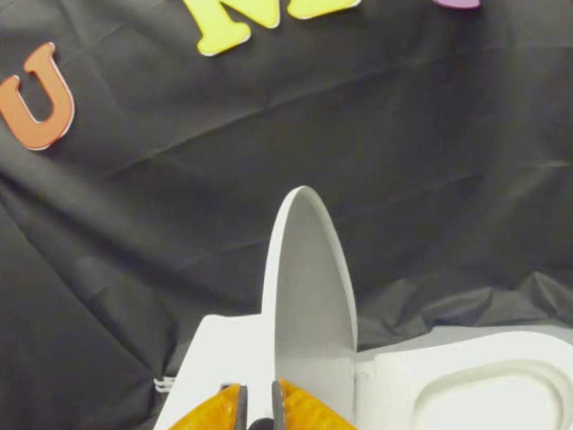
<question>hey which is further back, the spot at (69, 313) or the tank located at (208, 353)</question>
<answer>That would be the spot at (69, 313).</answer>
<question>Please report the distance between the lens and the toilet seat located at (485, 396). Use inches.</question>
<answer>About 15.2 in.</answer>
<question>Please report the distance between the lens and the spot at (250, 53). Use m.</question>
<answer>Depth: 0.674 m.</answer>
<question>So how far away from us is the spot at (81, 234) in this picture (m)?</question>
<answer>The camera is 0.957 m from the spot at (81, 234).</answer>
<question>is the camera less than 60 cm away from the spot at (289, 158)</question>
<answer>No</answer>
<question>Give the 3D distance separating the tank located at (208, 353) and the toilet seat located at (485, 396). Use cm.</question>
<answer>45.5 cm</answer>
